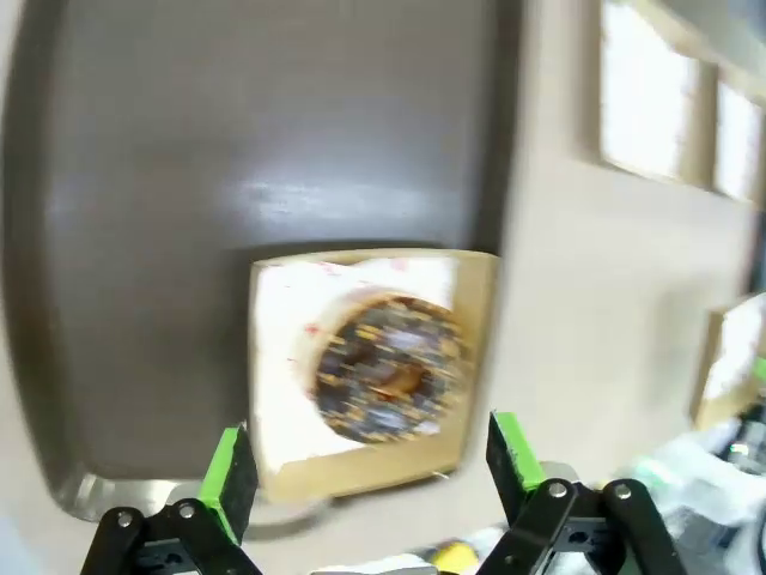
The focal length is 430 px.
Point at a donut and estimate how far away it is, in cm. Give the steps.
Position in the image: (388, 364)
Edge pixels: (363, 442), (414, 298)
Size in pixels = √((414 − 363)² + (442 − 298)²) = 153 px
Actual size ≈ 9.0 cm
Distance = focal length × actual size / size in pixels = 430 × 9.0 / 153 = 25.3 cm
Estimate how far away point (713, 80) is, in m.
0.34
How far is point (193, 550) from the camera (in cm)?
7.5
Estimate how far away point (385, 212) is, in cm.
24.7
